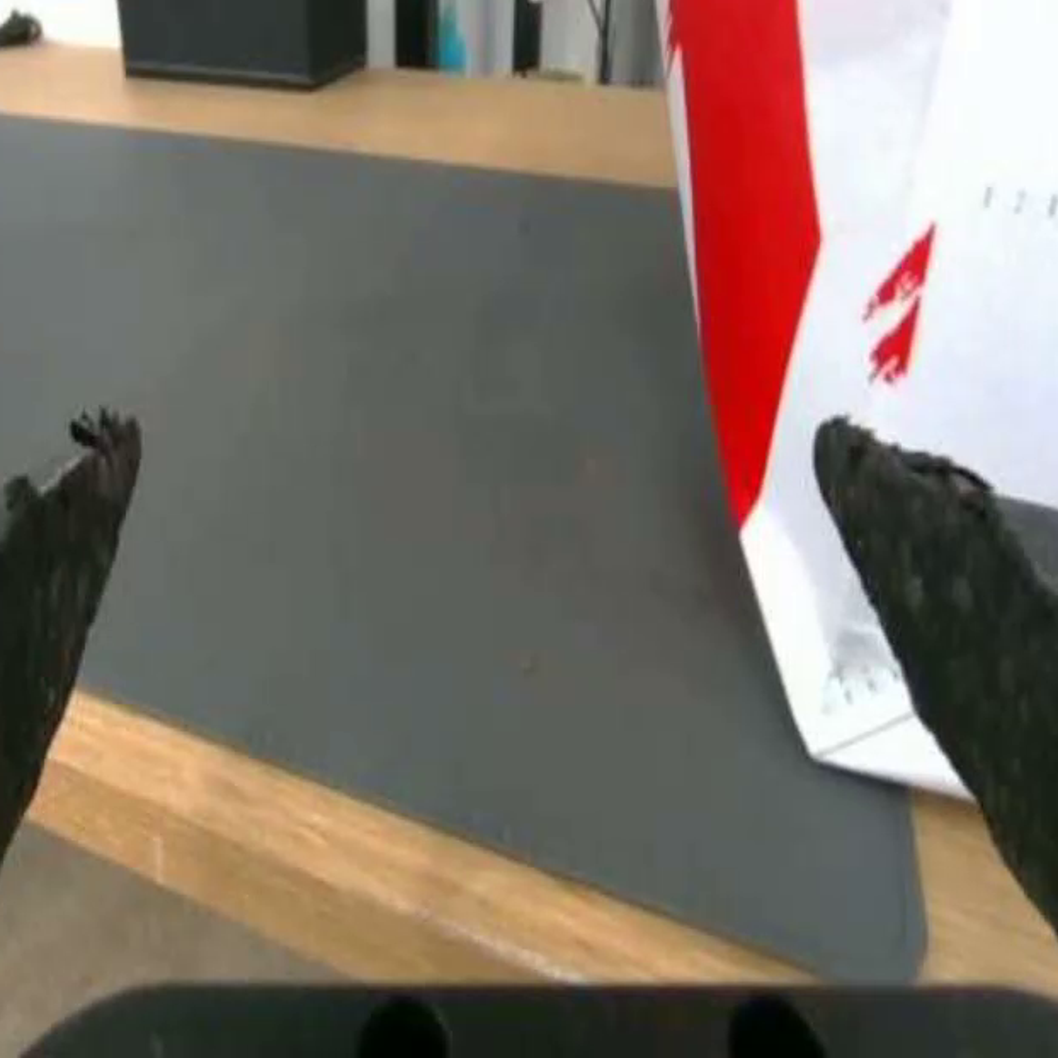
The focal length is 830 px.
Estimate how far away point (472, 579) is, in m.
0.25
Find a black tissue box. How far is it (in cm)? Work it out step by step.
Position in the image: (216, 5)
Edge pixels: (118, 7), (364, 7)
Apparent size = 364 - 118 = 246 px
Actual size ≈ 22.9 cm
Distance = focal length × actual size / apparent size = 830 × 22.9 / 246 = 77.3 cm
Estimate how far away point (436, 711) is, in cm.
21.3
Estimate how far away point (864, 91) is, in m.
0.17
